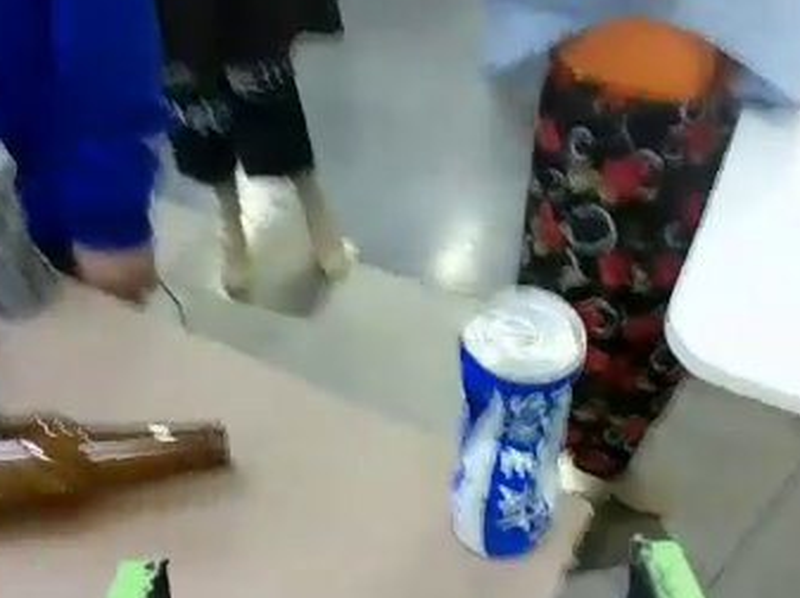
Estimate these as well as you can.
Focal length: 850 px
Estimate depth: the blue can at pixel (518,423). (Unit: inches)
13.7 in

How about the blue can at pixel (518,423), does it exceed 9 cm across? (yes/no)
no

